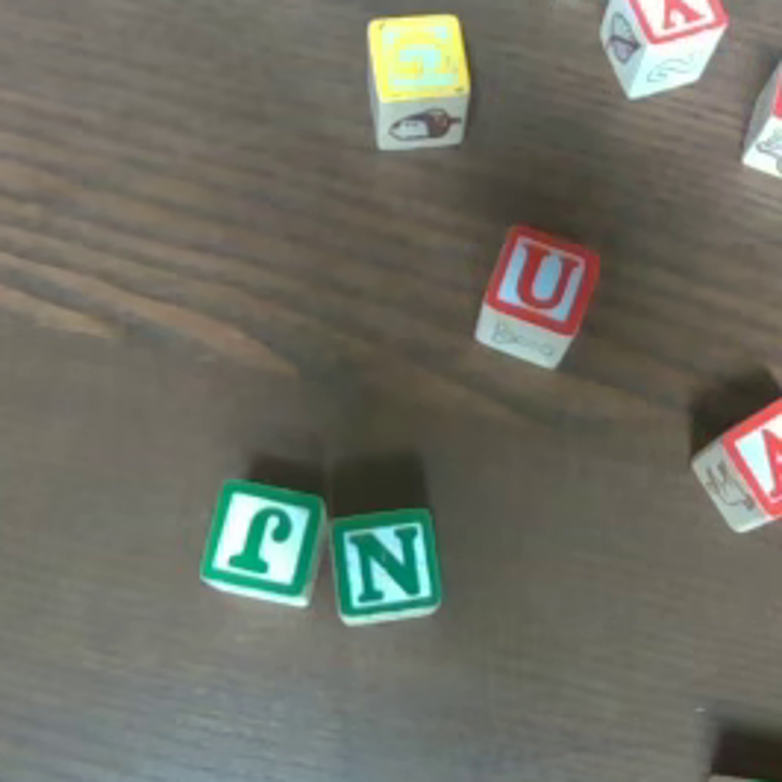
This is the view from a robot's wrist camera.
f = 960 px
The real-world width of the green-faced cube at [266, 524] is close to 0.030 metres.
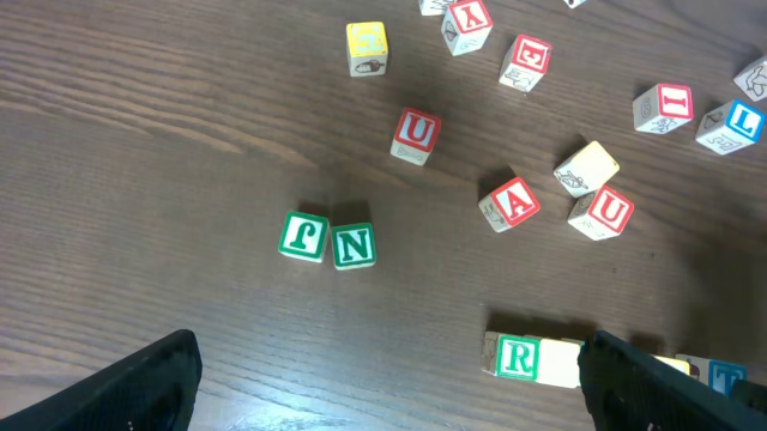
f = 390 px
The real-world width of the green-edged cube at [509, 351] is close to 0.038 metres.
